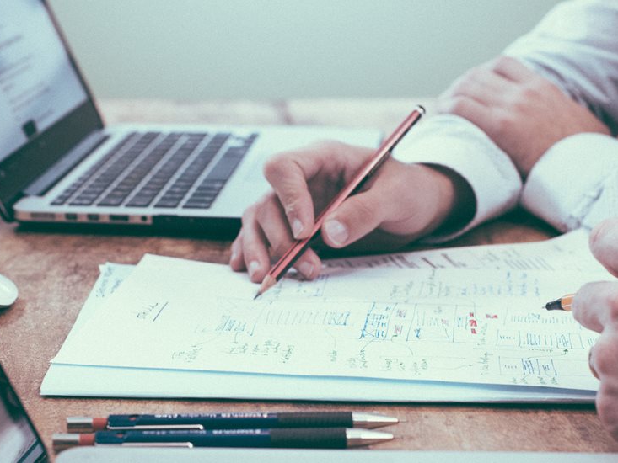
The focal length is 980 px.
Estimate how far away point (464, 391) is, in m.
0.43
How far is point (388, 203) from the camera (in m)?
0.55
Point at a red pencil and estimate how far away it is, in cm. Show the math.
Position in the image: (341, 199)
Opposite edges: (255, 297), (421, 107)
Size in pixels = √((421 − 255)² + (297 − 107)²) = 252 px
True size ≈ 14.2 cm
Depth = focal length × true size / size in pixels = 980 × 14.2 / 252 = 55.2 cm
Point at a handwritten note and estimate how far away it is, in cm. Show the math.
Position in the image: (342, 326)
Opposite edges: (81, 321), (595, 335)
Size in pixels = √((595 − 81)² + (335 − 321)²) = 514 px
True size ≈ 24.6 cm
Depth = focal length × true size / size in pixels = 980 × 24.6 / 514 = 46.9 cm
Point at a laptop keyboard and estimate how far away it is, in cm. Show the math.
Position in the image: (160, 171)
Opposite edges: (52, 200), (255, 141)
Size in pixels = √((255 − 52)² + (200 − 141)²) = 211 px
True size ≈ 14.3 cm
Depth = focal length × true size / size in pixels = 980 × 14.3 / 211 = 66.4 cm
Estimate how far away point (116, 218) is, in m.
0.60
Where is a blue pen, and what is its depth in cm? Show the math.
Position in the image: (229, 439)
Opposite edges: (52, 439), (392, 437)
Size in pixels = √((392 − 52)² + (439 − 437)²) = 340 px
True size ≈ 13.5 cm
Depth = focal length × true size / size in pixels = 980 × 13.5 / 340 = 38.9 cm
